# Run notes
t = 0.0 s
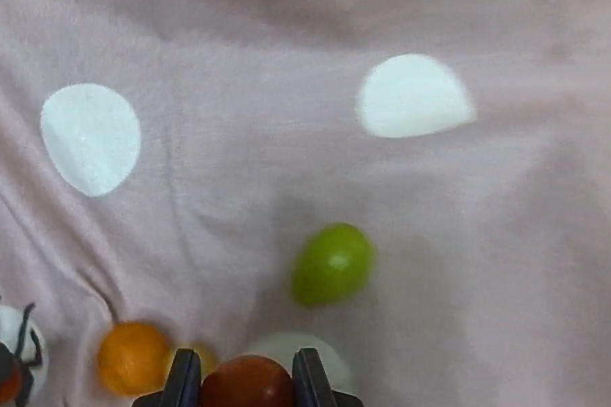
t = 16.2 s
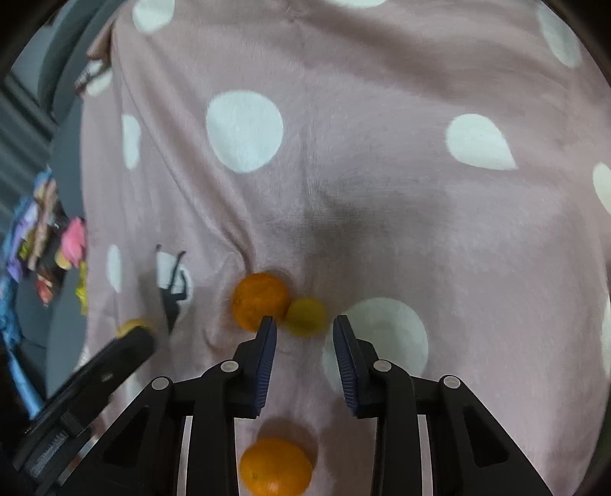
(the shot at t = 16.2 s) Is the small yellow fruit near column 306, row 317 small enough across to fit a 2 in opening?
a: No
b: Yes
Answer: b
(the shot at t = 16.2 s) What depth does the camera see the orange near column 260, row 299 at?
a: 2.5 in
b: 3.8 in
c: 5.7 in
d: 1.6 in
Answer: c
